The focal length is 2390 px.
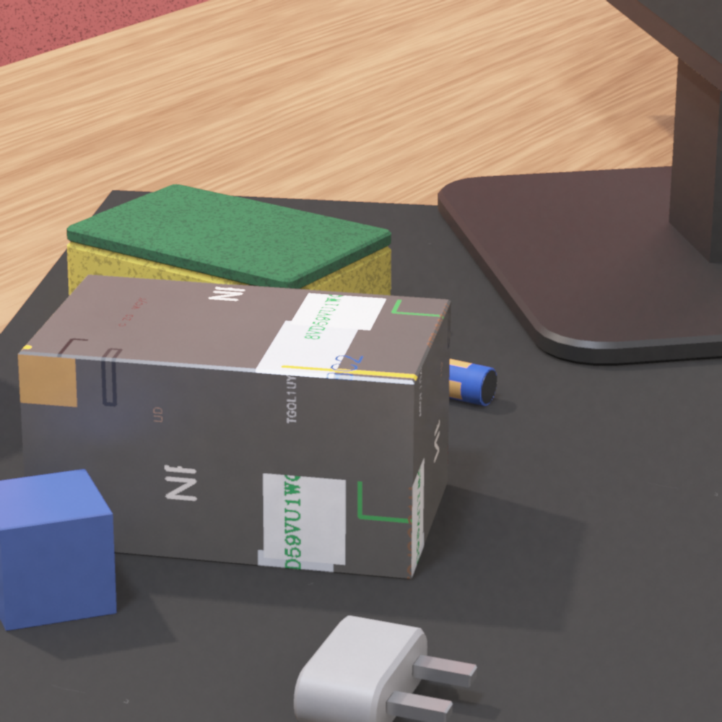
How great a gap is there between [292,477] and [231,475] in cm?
2.0

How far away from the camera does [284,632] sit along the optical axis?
716 millimetres

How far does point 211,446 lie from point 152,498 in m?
0.03

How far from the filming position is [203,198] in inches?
38.71

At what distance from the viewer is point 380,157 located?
3.865ft

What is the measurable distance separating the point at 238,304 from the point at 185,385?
56mm

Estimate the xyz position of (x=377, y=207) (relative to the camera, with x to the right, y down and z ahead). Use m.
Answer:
(0.008, -0.071, 1.098)

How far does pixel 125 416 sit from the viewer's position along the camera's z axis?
2.446 ft

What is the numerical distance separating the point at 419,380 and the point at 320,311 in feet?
0.20

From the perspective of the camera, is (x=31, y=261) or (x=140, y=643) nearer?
(x=140, y=643)

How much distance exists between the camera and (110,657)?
70.1 cm

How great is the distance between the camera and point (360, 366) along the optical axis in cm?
73.4

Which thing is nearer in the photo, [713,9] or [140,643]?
[140,643]

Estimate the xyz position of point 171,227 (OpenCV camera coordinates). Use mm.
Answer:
(-75, -53, 948)

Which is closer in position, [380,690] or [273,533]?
[380,690]

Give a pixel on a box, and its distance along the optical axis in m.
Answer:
[247, 419], 0.738 m

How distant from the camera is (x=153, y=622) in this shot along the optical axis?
72.2 centimetres

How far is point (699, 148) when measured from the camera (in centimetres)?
100.1
